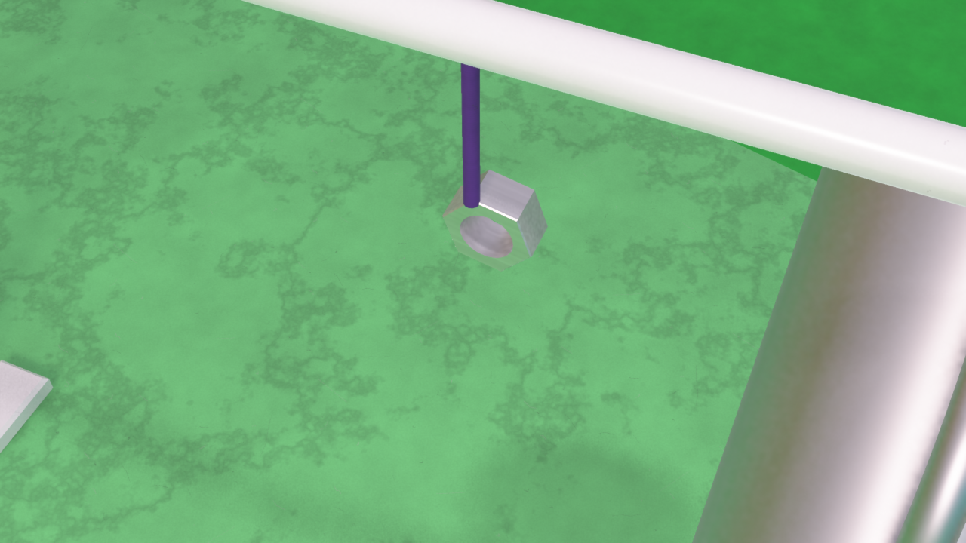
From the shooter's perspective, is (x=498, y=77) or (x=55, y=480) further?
(x=498, y=77)

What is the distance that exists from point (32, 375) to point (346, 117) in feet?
0.832

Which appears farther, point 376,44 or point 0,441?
point 376,44

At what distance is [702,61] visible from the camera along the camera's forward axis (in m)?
0.220

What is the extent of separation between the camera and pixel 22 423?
0.625m

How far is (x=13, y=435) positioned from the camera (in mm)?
621

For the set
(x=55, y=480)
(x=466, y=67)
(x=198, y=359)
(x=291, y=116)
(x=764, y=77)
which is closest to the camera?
(x=764, y=77)

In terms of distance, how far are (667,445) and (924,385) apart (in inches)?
14.56

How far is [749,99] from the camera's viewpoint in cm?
21.5

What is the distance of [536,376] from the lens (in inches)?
25.52

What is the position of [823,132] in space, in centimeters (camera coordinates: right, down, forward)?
(5.8, -2.4, 21.2)

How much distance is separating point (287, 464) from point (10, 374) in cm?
15.3

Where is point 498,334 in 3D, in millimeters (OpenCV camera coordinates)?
(8, 34, 666)

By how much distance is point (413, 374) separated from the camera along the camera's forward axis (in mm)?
649

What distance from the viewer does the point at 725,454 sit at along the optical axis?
304 millimetres

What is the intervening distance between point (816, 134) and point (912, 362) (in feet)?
0.231

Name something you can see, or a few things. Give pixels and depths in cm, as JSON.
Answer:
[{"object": "nut", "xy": [503, 209], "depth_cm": 27.0}]

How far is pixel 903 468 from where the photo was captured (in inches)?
10.19
